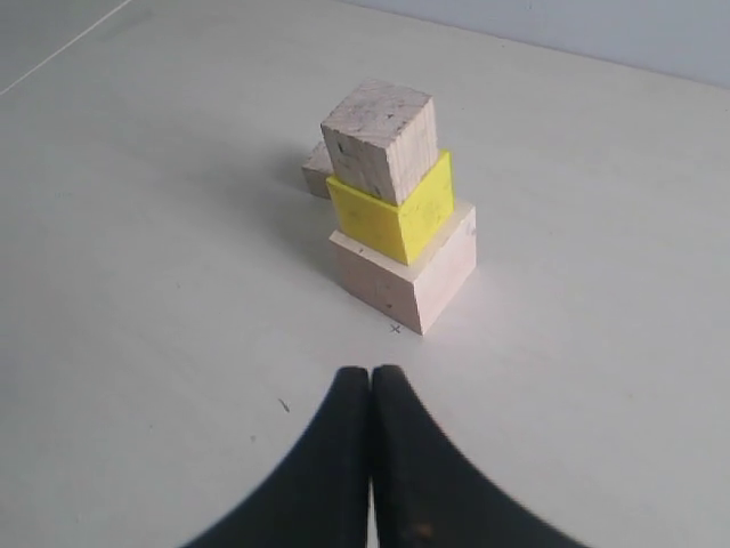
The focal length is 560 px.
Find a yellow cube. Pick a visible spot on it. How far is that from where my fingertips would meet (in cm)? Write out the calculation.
Where the fingertips would meet: pixel (370, 410), depth ≈ 12.0 cm
Yellow cube: pixel (396, 231), depth ≈ 37.0 cm
Ahead = object depth - fingertip depth = 37.0 - 12.0 = 25.0 cm
Right of the fingertips ≈ 2.1 cm
Down from the fingertips ≈ -4.8 cm
Distance = sqrt(ahead^2 + right^2 + down^2) = sqrt(25.0^2 + 2.1^2 + (-4.8)^2) = 25.5 cm
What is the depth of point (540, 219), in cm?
49.9
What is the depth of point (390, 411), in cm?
9.5
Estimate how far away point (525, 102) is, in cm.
58.9
